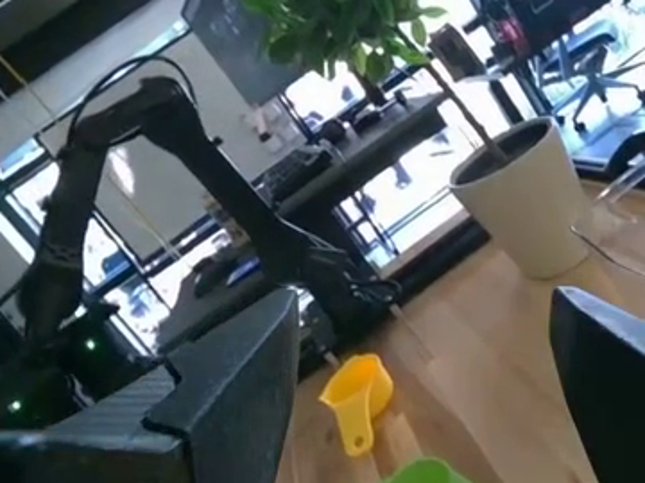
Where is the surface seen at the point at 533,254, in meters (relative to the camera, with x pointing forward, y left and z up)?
(0.600, -0.225, -0.014)

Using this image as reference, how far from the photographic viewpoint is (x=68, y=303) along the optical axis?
62.4 centimetres

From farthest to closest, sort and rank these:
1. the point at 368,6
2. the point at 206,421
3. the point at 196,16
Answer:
the point at 196,16
the point at 368,6
the point at 206,421

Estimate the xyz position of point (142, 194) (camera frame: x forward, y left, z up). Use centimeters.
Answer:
(351.4, 104.6, 28.4)

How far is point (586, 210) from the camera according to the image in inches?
23.62

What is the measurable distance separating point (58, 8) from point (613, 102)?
338.8 cm

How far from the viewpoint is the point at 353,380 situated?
2.055 feet

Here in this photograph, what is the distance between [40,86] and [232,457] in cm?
399.2

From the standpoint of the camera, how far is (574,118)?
341.7cm

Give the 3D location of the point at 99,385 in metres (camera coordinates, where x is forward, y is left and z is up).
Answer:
(0.638, 0.231, -0.150)

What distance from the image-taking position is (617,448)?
0.08m

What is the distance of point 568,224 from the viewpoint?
0.58 m

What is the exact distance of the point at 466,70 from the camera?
2.99 metres

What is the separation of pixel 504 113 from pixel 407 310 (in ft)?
8.66

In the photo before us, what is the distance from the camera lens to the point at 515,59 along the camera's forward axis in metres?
2.58

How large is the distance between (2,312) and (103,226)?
9.744 ft

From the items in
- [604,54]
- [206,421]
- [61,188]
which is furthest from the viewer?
[604,54]

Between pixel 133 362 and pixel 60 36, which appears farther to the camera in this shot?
pixel 60 36

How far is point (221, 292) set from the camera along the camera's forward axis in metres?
1.24

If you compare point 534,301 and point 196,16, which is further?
point 196,16

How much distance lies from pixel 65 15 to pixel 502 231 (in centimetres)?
360.3

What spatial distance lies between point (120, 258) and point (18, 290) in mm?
3148
